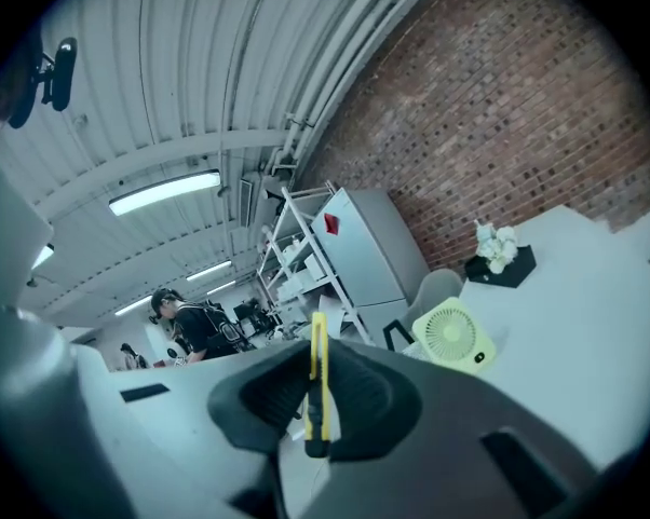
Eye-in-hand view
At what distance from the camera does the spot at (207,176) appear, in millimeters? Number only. 1367
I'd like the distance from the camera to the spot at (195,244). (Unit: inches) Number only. 109.9
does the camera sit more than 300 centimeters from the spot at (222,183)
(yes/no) No.
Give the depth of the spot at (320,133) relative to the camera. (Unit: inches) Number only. 66.4
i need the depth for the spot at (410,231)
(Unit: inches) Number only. 55.3
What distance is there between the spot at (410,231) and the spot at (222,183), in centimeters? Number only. 232.5
